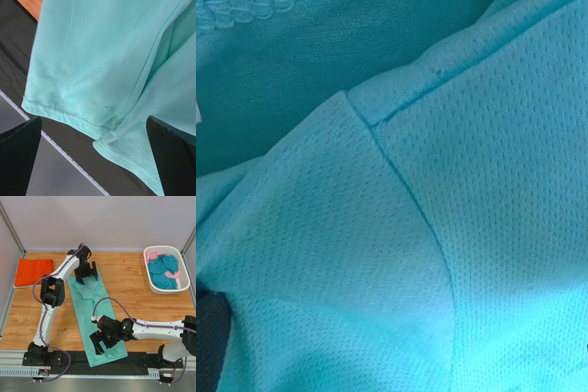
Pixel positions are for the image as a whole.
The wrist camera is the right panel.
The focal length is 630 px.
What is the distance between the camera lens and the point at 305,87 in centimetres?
12.3

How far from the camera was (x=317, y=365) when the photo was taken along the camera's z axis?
0.479ft

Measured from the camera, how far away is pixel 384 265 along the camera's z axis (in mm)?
134

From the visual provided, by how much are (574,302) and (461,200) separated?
1.77 inches

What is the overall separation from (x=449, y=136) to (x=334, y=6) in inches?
1.27

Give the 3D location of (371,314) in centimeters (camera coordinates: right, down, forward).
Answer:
(-0.4, 2.7, 14.0)

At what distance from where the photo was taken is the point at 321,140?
4.68 inches

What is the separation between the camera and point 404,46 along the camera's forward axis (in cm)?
12.3

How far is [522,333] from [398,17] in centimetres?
8.3

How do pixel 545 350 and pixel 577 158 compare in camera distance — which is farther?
pixel 545 350

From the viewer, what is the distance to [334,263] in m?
0.131

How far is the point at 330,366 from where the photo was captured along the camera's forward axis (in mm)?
146

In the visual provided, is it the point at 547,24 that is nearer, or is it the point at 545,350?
the point at 547,24

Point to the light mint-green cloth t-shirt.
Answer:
(539, 113)

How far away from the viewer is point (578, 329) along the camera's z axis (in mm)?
159

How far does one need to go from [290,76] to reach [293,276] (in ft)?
0.135

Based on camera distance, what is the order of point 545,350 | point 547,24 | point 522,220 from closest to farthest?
point 547,24, point 522,220, point 545,350

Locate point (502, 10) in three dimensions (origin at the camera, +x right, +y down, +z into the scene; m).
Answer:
(0.020, -0.034, 0.116)
